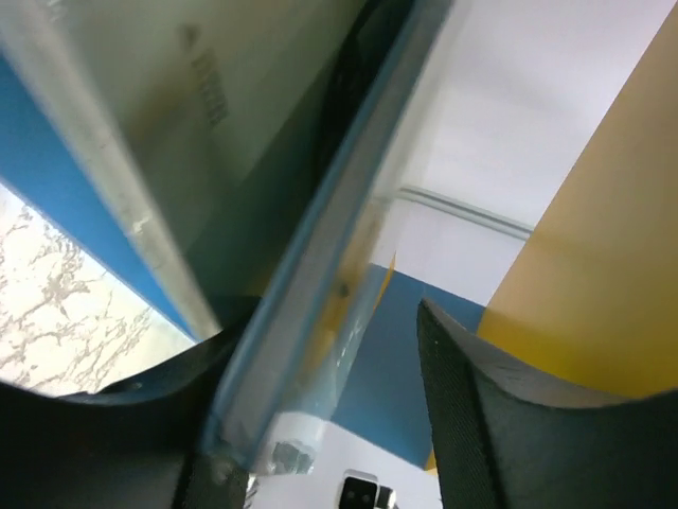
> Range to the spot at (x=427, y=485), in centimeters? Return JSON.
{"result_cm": 82.0}
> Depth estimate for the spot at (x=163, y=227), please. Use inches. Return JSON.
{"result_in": 3.8}
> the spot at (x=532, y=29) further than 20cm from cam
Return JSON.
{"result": true}
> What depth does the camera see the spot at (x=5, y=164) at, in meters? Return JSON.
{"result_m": 0.197}
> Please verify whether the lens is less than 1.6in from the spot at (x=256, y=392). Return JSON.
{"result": false}
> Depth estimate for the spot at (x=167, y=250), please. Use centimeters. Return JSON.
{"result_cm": 10.1}
